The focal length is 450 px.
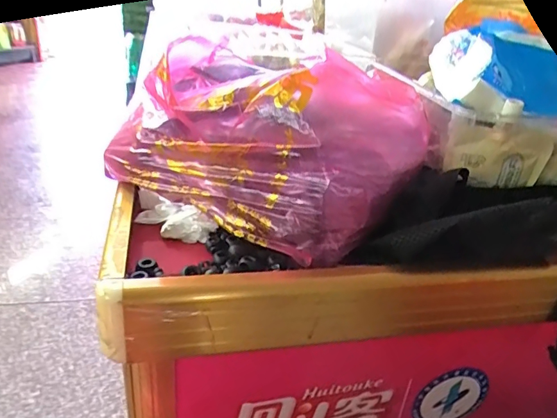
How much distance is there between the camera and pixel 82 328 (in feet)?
4.22

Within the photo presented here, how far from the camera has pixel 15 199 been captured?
1941 millimetres

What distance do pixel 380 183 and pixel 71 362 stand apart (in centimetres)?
108.3

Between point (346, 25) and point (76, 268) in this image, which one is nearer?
point (346, 25)

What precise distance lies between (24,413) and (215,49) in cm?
99.2

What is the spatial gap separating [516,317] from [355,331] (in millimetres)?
164

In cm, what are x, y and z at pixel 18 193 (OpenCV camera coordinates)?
(-114.1, -6.9, 197.3)

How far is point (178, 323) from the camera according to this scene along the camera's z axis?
1.112 ft

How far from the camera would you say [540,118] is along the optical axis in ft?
1.34

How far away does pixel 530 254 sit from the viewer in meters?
0.42

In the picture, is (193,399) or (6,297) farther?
(6,297)

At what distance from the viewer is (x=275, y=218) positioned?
39.0 cm

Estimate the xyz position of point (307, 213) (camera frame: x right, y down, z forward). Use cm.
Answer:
(2.4, 0.4, 38.1)

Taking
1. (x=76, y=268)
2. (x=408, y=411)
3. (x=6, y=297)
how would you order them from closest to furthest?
(x=408, y=411) < (x=6, y=297) < (x=76, y=268)

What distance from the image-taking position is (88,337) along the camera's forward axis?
124.7 cm

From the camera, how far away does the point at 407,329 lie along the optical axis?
1.316 feet

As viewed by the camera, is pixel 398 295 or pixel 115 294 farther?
pixel 398 295

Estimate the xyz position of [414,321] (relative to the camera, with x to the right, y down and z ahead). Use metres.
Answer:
(0.121, 0.100, 0.399)

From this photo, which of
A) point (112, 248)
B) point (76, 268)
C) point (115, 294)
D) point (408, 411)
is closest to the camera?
point (115, 294)

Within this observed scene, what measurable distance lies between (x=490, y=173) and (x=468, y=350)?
18.3cm

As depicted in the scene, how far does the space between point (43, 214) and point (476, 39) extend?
186.6cm

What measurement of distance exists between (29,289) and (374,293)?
4.539 feet

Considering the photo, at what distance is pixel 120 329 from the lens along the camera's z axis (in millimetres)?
335
